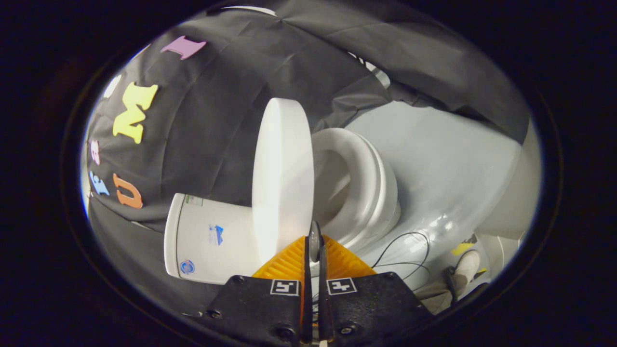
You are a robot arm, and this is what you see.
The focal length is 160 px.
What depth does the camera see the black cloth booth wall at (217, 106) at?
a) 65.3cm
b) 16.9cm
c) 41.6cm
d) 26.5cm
a
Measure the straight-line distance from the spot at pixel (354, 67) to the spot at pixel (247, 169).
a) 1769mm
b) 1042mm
b
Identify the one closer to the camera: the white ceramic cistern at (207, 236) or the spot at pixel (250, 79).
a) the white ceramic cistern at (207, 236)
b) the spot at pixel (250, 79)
a
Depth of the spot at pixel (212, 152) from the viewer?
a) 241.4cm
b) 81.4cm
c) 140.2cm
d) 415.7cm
b
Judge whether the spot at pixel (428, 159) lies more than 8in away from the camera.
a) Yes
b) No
a
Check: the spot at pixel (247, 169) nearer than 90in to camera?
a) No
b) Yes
b
